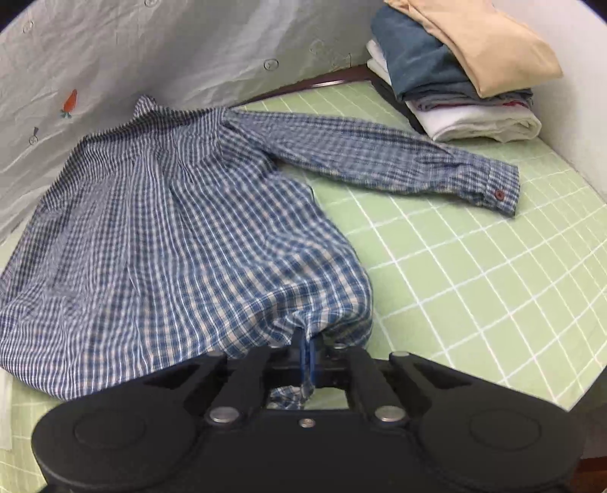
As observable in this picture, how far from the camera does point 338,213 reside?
0.950ft

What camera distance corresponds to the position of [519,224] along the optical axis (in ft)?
0.85

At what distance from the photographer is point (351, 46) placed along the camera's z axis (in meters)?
0.46

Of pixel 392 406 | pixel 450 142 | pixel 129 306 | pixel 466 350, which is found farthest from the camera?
pixel 450 142

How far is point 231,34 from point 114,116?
0.30 meters

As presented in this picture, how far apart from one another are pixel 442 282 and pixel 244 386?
210 mm

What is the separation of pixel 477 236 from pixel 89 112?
2.362 ft

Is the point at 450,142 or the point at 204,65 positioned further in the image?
the point at 204,65

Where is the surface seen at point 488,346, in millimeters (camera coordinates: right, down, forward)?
(145, 68, 190)

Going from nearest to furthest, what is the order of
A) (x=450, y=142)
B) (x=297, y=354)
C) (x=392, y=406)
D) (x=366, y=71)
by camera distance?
(x=392, y=406) → (x=297, y=354) → (x=450, y=142) → (x=366, y=71)

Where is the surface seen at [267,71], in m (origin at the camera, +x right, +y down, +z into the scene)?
(-0.085, -0.376, 0.462)

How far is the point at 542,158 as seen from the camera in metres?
0.33

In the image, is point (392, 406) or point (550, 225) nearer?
point (392, 406)

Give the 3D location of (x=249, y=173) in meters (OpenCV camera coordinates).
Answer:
(-0.073, -0.108, 0.326)

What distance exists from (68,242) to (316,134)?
40.1 cm

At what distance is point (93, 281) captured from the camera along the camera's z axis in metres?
0.26

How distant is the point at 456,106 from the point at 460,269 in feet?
0.80

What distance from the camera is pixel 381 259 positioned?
0.25 m

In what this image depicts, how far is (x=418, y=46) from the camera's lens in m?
0.27

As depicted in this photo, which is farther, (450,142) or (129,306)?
(450,142)

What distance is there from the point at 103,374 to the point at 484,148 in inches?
21.89

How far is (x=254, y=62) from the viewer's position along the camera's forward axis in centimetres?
43.8

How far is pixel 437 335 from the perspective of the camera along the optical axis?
0.20 meters
